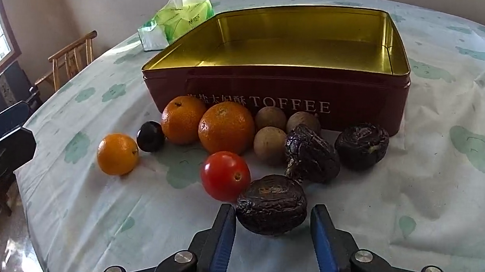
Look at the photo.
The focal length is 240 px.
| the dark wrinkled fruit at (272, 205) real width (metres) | 0.035 |
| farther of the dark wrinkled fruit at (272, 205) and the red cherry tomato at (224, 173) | red cherry tomato |
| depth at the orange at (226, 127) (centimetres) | 15.7 |
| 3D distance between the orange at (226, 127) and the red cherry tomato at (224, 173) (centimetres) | 3.7 |
